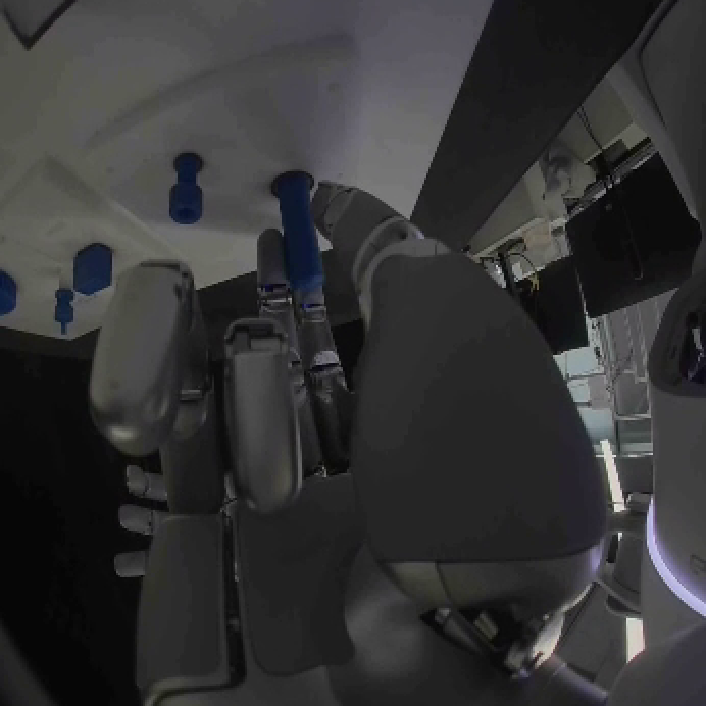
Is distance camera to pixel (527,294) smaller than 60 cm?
no
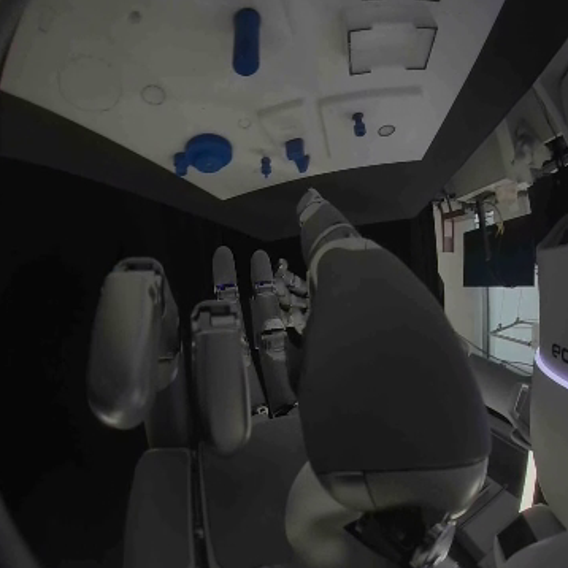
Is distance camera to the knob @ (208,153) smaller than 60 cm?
yes
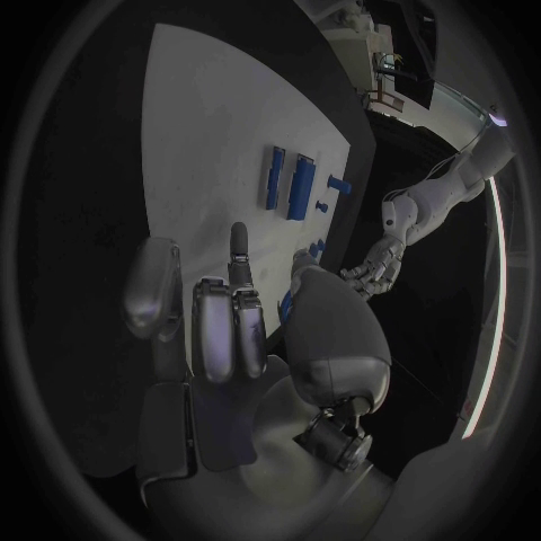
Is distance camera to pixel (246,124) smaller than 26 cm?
yes
